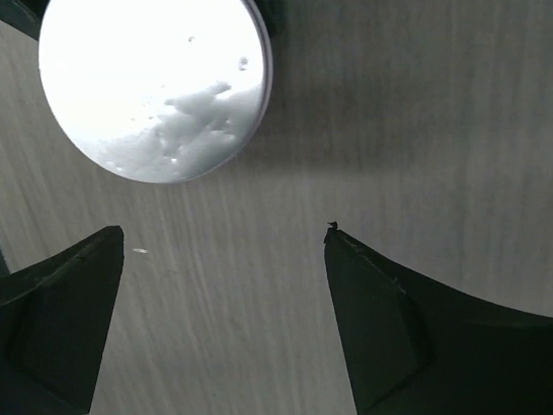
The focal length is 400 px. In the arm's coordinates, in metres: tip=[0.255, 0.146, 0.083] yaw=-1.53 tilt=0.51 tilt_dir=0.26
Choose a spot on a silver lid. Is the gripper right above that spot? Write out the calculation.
Silver lid: at (155, 54)
Where the gripper would land: (242, 174)
Offset right in the image ≈ -0.023 m
Offset up in the image ≈ 0.065 m
Image right, in the arm's axes = (cos(yaw), sin(yaw)) = (cos(-1.53), sin(-1.53)) = (0.041, -0.999)
Image up, in the arm's axes = (-sin(yaw), cos(yaw)) = (0.999, 0.041)
Move = offset right × image right + offset up × image up = -0.023 × (0.041, -0.999) + 0.065 × (0.999, 0.041) = (0.064, 0.026) m
Goal = tip + move = (0.255, 0.146) + (0.064, 0.026) = (0.319, 0.172) m
Distance to move = √(0.064² + 0.026²) = 0.069 m
Lined up (within 0.02 m)? 0.069 ≥ 0.02, so no
